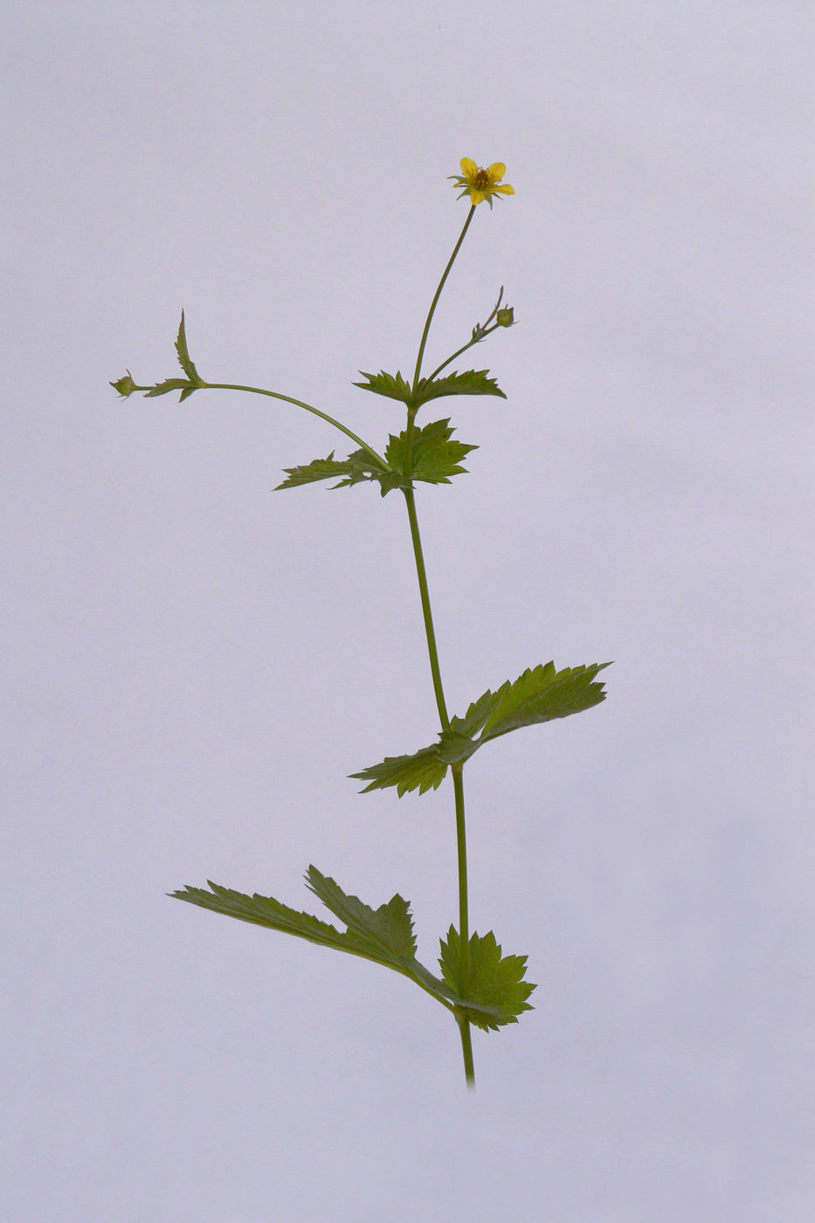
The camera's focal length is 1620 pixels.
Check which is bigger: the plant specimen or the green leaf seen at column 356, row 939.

The plant specimen

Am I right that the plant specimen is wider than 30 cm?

Nope

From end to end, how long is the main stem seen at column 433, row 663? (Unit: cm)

~25.8 cm

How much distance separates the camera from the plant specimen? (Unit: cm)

~46.4 cm

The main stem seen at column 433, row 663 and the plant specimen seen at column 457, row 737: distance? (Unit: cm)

~2.4 cm

